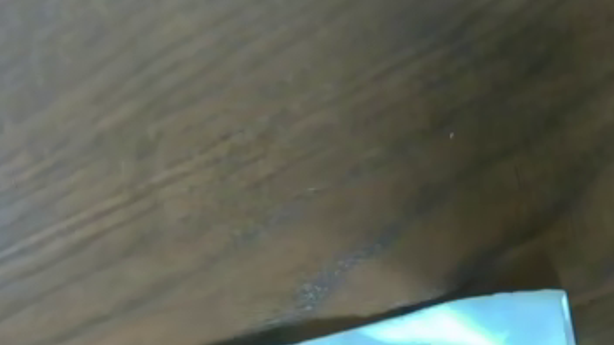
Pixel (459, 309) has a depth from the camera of 16 centimetres.
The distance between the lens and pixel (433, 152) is 18 centimetres.
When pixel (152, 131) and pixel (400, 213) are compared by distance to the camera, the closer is pixel (400, 213).
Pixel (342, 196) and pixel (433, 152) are 3 centimetres apart.
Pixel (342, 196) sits 19 centimetres from the camera.
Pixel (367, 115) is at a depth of 19 centimetres.
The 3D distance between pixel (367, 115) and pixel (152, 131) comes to 8 centimetres.
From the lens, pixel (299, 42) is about 20 centimetres away.
